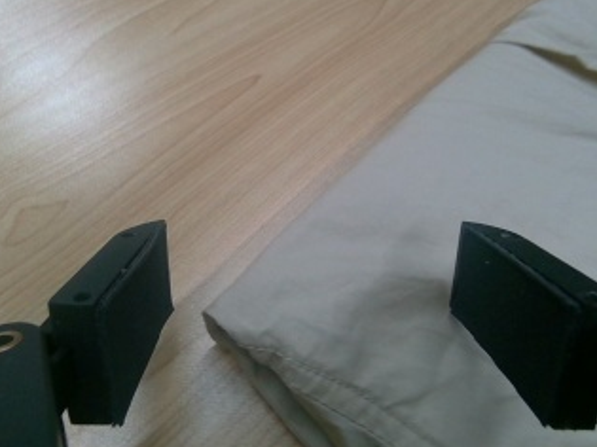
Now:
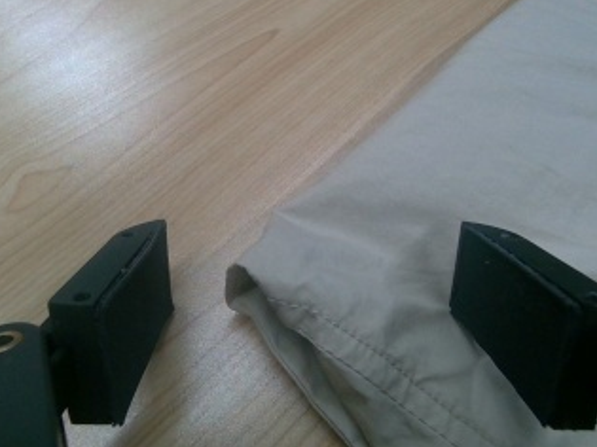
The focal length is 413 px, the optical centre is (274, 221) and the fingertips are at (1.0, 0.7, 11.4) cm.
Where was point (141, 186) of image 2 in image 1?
[134, 221]
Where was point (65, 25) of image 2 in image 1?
[60, 64]
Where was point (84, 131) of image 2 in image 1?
[78, 168]
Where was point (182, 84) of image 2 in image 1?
[172, 124]
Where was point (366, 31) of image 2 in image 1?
[341, 79]
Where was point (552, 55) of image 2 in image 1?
[500, 109]
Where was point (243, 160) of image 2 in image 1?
[229, 198]
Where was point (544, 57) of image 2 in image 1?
[493, 110]
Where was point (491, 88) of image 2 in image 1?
[448, 136]
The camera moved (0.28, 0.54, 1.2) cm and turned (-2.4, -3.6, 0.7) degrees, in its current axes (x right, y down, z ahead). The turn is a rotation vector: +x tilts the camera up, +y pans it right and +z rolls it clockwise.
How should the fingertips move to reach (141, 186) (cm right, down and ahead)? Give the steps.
Same point in image 1: (134, 221)
Lens distortion: small
Without the rotation = (134, 221) rotated by (2.4, 3.6, -0.7) degrees = (162, 205)
Parallax in x = 162 - 141 = 21 px
Pixels from centre = 162 - 274 = -112 px
Depth = (focal length * move right - pixels from centre * move ahead) / parallax = (413 * 0.28 - (-112) * 1.2) / 21 = (115.64 - (-134.4)) / 21 = 250.04 / 21 = 11.9 cm
Right of the camera = (x - centre x) * depth / focal length = (141 - 274) * 11.9 / 413 = -3.8 cm
Down from the camera = (y - centre y) * depth / focal length = (186 - 221) * 11.9 / 413 = -1.0 cm
From the fingertips = (right, down, depth) - fingertips = (-3.8, -1.0, 11.9) - (1.0, 0.7, 11.4) = (-4.8, -1.7, 0.5) cm
Would closing now pinch that exact spot? maybe
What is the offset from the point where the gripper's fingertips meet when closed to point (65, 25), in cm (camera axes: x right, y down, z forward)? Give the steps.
Same point in image 1: (60, 64)
Lens distortion: small
Without the rotation = (60, 64) rotated by (2.4, 3.6, -0.7) degrees = (87, 51)
Parallax in y = 51 - 25 = 26 px
Pixels from centre = 51 - 221 = -170 px
Depth = (focal length * move down - pixels from centre * move ahead) / parallax = (413 * 0.54 - (-170) * 1.2) / 26 = (223.02 - (-204)) / 26 = 427.02 / 26 = 16.4 cm
Right of the camera: about -8.4 cm
Down from the camera: about -7.9 cm
From the fingertips = (right, down, depth) - fingertips = (-8.4, -7.9, 16.4) - (1.0, 0.7, 11.4) = (-9.4, -8.6, 5.0) cm
Would closing now pinch that exact spot? no
